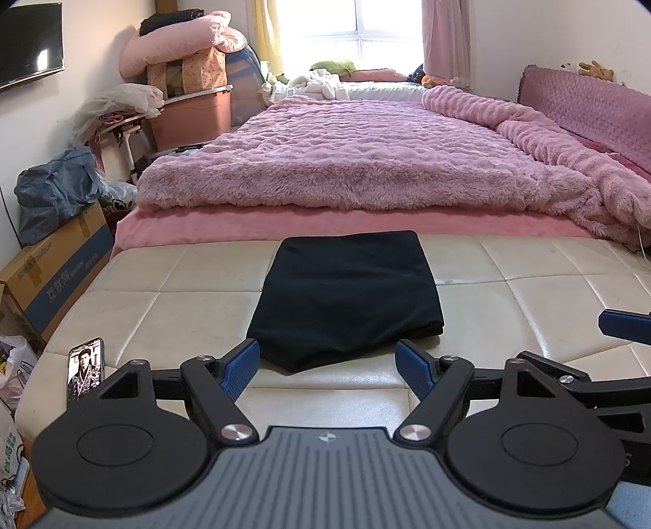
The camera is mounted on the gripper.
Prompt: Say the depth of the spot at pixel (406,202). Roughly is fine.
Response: 59 cm.

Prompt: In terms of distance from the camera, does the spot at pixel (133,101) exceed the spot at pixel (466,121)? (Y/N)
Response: N.

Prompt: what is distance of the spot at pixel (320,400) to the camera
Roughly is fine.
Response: 30 cm.

